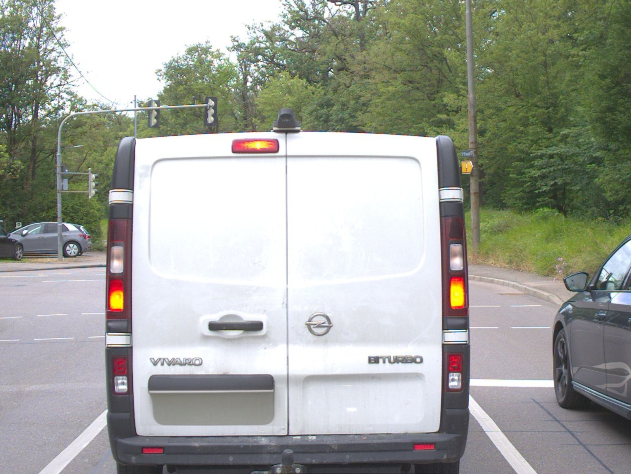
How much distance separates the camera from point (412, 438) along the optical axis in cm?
658

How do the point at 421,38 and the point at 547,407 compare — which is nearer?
the point at 547,407

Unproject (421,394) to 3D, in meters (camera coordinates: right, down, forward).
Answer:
(0.52, 0.76, 6.61)

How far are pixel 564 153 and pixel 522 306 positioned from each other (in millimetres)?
19942

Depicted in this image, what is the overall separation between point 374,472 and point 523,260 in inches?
1059

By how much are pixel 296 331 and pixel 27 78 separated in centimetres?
6295

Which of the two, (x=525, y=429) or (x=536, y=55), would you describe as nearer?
(x=525, y=429)

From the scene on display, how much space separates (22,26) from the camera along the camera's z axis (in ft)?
224

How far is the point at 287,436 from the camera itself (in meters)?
6.54

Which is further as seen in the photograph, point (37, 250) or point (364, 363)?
point (37, 250)

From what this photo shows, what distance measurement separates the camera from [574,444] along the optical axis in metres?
9.18

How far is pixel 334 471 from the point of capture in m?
6.47

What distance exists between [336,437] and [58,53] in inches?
2518

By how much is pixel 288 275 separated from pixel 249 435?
795 millimetres

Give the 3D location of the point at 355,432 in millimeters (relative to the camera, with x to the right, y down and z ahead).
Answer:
(194, 939, 6541)

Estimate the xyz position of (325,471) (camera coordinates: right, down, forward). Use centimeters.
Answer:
(5, 112, 651)

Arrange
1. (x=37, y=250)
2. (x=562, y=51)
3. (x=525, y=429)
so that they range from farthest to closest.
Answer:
(x=37, y=250) → (x=562, y=51) → (x=525, y=429)

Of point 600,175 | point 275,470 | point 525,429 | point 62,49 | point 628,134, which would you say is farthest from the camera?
point 62,49

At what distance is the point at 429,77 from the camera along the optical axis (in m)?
69.1

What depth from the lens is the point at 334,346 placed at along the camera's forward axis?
6.57 m

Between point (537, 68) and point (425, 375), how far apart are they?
3879 cm

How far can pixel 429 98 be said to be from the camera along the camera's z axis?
2716 inches

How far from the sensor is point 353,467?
645cm
